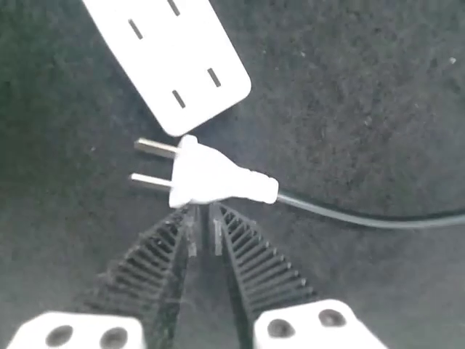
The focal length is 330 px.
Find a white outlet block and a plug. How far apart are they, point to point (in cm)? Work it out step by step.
White outlet block: at (171, 46), depth ~ 9.9 cm
Plug: at (205, 177), depth ~ 11.7 cm
Offset in the image plane ~ 4.1 cm
Depth offset = 11.7 - 9.9 = 1.8 cm
Distance = sqrt(offset in the image plane**2 + depth offset**2) = sqrt(4.1**2 + 1.8**2) = 4.5 cm
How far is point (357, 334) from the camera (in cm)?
7.2
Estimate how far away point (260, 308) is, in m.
0.081
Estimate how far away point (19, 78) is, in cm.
10.9
